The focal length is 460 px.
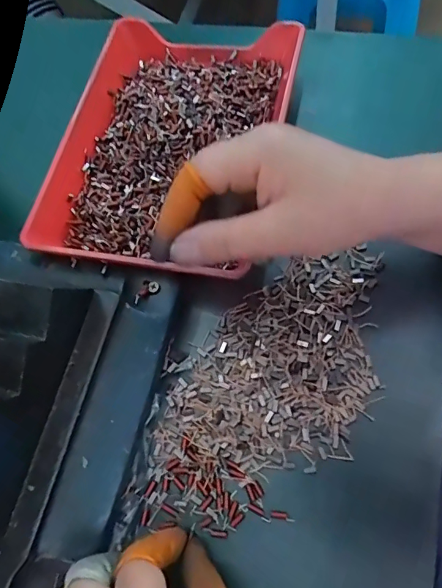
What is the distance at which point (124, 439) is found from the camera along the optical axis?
0.911 ft

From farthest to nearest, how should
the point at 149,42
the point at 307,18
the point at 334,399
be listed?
the point at 307,18 > the point at 149,42 > the point at 334,399

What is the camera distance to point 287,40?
15.39 inches

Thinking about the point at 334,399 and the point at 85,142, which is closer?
the point at 334,399

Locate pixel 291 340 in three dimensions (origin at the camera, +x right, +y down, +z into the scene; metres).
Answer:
(0.047, 0.031, 0.307)

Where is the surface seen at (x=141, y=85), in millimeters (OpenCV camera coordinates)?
(-71, -186, 407)

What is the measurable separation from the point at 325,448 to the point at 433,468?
63mm

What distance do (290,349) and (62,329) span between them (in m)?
0.145

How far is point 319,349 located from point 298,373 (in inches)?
0.84

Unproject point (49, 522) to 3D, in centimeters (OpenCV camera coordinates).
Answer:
(-9.6, 12.8, 25.5)

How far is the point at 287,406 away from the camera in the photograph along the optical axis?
289 millimetres

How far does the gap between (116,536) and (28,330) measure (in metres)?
0.133

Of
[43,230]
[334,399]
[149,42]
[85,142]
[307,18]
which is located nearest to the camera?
[334,399]

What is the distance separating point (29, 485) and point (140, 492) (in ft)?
0.211

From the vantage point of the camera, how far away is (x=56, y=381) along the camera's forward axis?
0.278 metres

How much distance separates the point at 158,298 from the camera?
31.5cm

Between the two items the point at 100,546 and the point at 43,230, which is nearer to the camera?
the point at 100,546

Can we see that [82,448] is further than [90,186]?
No

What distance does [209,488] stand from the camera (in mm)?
276

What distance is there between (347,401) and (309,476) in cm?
5.1

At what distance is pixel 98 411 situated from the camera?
0.916ft

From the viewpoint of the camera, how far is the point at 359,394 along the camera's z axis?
28.7cm

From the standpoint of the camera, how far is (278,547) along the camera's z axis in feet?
0.853
